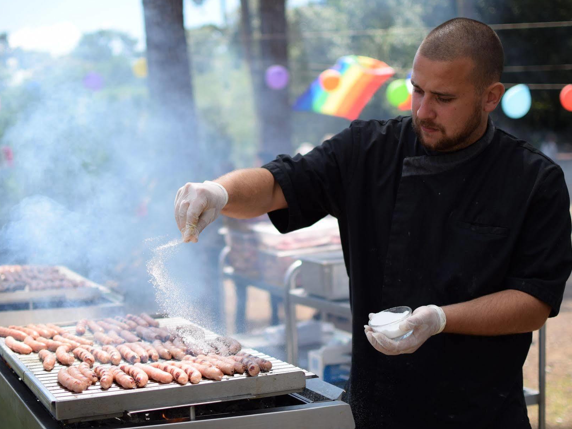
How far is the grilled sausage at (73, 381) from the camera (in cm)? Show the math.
Edge pixels: (58, 371), (83, 391)
Real size: about 8.8 cm
Size in the image = sqrt((83 - 58)^2 + (391 - 371)^2) = 32 px
Focal length: about 630 px
Distance from the camera = focal length * real size / size in the image = 630 * 8.8 / 32 = 173.2 cm
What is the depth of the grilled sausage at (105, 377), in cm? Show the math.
Edge pixels: (99, 365), (109, 388)
Real size: about 7.3 cm
Size in the image = sqrt((109 - 99)^2 + (388 - 365)^2) = 25 px
Distance from the camera = focal length * real size / size in the image = 630 * 7.3 / 25 = 184.0 cm
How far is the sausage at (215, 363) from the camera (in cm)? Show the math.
Edge pixels: (199, 354), (233, 374)
Real size: about 11.6 cm
Size in the image = sqrt((233 - 199)^2 + (374 - 354)^2) = 39 px
Distance from the camera = focal length * real size / size in the image = 630 * 11.6 / 39 = 187.4 cm
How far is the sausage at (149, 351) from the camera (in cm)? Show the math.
Edge pixels: (142, 341), (157, 361)
Real size: about 8.2 cm
Size in the image = sqrt((157 - 142)^2 + (361 - 341)^2) = 25 px
Distance from the camera = focal length * real size / size in the image = 630 * 8.2 / 25 = 206.6 cm
